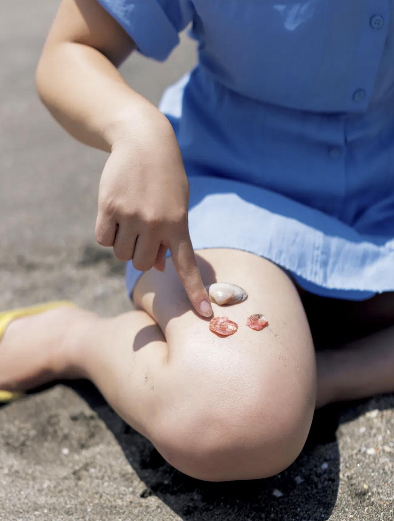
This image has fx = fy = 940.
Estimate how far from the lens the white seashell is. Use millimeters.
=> 759 mm from the camera.
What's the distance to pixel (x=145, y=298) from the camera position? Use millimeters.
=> Roughly 824 mm from the viewpoint.
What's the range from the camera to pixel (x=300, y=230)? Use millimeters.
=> Looks like 830 mm.
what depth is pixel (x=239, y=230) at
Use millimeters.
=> 826 mm or so.
